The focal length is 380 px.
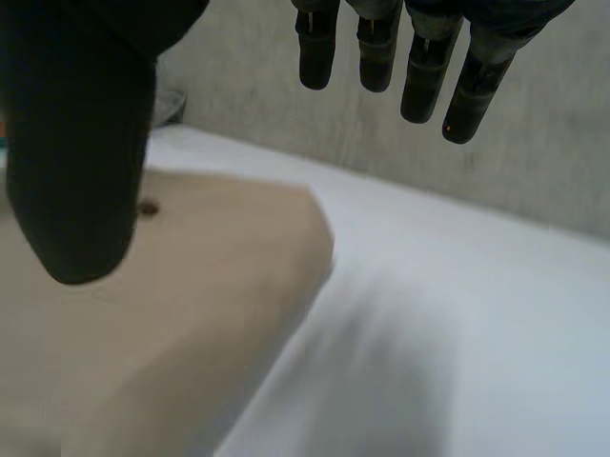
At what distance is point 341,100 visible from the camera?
66.2 cm

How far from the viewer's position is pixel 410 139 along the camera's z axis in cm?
62.8

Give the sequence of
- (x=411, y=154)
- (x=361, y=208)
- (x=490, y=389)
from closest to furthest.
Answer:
(x=490, y=389)
(x=361, y=208)
(x=411, y=154)

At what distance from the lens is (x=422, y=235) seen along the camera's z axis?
446 millimetres

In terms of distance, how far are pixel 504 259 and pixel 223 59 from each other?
0.623 m

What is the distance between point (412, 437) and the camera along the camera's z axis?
192 mm

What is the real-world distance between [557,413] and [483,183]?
0.438 metres

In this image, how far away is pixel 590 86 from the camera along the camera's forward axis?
500mm

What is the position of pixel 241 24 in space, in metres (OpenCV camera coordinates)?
(-0.113, -0.380, 0.704)

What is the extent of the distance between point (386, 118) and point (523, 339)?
1.452 ft

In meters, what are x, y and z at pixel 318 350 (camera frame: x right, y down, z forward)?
(0.011, 0.080, 0.239)

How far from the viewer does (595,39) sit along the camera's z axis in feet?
1.588

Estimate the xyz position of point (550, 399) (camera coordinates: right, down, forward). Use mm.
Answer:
(154, 108, 230)

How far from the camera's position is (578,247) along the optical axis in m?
0.509

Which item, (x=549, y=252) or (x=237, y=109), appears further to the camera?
(x=237, y=109)

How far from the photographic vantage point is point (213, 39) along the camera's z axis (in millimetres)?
741

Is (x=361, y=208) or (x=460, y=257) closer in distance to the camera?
(x=460, y=257)

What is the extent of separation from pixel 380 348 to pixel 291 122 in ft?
1.806

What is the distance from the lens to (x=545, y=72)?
51.7 cm

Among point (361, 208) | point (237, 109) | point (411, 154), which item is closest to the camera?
point (361, 208)

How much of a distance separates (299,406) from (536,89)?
0.550 m

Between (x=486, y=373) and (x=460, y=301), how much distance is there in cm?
8.6
